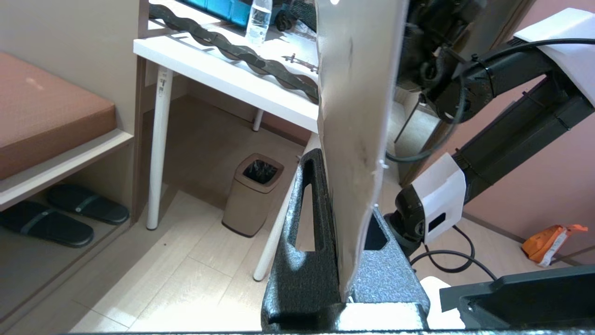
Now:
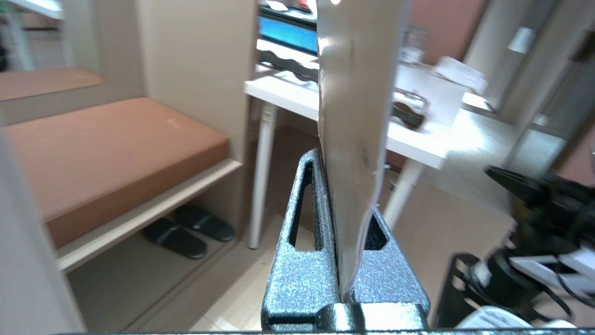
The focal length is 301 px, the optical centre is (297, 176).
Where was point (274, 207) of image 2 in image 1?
[176, 182]
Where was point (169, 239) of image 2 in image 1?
[40, 226]
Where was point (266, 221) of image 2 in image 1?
[166, 198]
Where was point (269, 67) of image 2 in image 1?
[163, 25]
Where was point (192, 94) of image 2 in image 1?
[62, 48]
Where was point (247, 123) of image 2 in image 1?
[138, 89]
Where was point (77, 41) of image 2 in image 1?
out of view
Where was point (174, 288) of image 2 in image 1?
[49, 282]
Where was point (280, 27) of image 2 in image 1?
out of view
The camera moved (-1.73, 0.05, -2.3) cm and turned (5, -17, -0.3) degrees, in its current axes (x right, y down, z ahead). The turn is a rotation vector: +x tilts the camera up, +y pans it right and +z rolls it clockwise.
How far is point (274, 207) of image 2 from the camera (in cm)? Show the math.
Same point in image 1: (176, 182)
Lens distortion: small
With the camera's turn undone = (176, 182) rotated by (-5, 17, 0.3) degrees = (271, 207)
Disparity in x = 271 − 274 = -3 px, too small to triangulate
Depth by eye ≈ 152.0 cm
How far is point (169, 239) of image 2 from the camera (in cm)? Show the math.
Same point in image 1: (40, 226)
Lens distortion: small
With the camera's turn undone = (40, 226) rotated by (-5, 17, 0.3) degrees = (163, 242)
Disparity in x = 163 − 169 = -6 px, too small to triangulate
Depth by eye ≈ 112.2 cm
